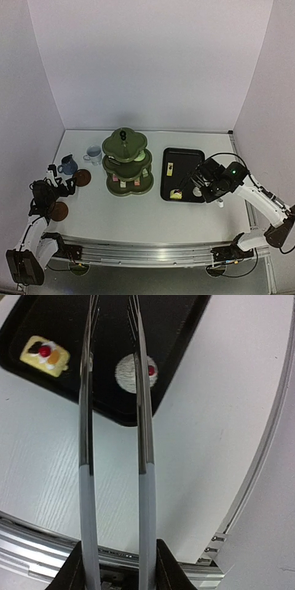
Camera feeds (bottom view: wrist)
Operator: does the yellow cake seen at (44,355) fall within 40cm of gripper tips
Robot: yes
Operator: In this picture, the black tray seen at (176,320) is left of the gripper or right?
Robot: right
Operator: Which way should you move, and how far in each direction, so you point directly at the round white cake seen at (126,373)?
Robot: right: 0.8cm, then up: 5.1cm
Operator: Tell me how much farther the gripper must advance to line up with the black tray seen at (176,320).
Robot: 26.8cm
